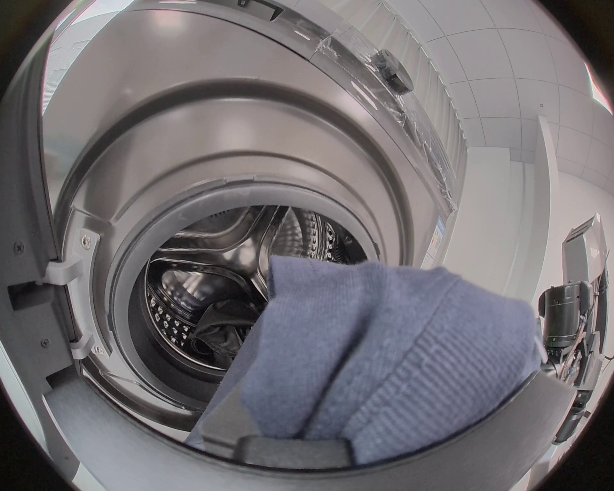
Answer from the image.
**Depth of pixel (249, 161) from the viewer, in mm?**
108 mm from the camera.

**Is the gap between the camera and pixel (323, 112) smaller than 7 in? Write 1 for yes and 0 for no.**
1

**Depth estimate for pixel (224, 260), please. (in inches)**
Estimated at 15.0 in.

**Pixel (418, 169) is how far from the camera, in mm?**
It's roughly 184 mm from the lens.

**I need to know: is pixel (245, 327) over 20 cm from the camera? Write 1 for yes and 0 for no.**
1

